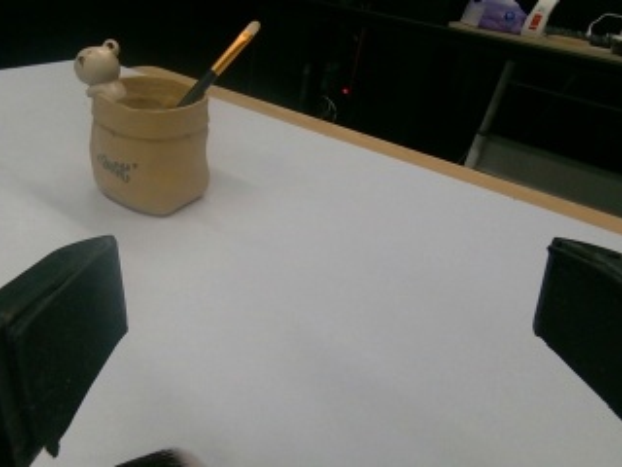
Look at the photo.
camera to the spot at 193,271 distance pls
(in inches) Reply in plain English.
Relative to the camera, the spot at 193,271 sits at a depth of 9.9 inches.
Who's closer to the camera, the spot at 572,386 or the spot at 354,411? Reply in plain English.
Between the spot at 572,386 and the spot at 354,411, the lens is nearest to the spot at 354,411.
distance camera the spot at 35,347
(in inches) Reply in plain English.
The distance from the camera to the spot at 35,347 comes out to 2.3 inches.
